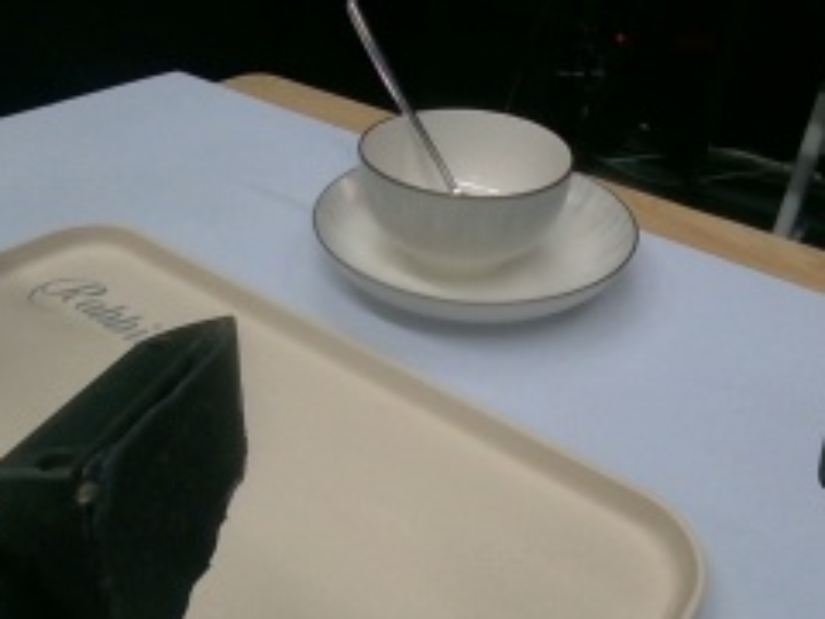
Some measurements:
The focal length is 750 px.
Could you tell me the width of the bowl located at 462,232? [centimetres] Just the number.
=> 10
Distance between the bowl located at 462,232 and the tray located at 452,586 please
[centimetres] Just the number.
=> 17
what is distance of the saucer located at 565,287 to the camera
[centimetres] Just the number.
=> 40
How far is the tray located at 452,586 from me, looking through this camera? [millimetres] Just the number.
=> 256
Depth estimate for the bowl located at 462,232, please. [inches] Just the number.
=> 14
